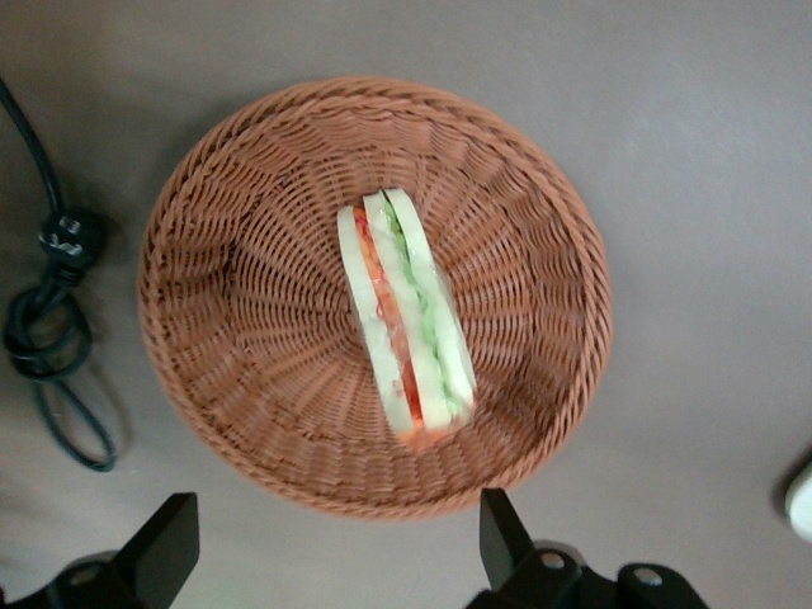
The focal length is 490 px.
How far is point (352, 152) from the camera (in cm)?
31.0
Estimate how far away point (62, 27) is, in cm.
30.3
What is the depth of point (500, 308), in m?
0.335
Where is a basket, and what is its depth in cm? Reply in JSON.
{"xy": [240, 317], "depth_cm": 35.4}
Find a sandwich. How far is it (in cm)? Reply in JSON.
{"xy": [406, 317], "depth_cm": 25.8}
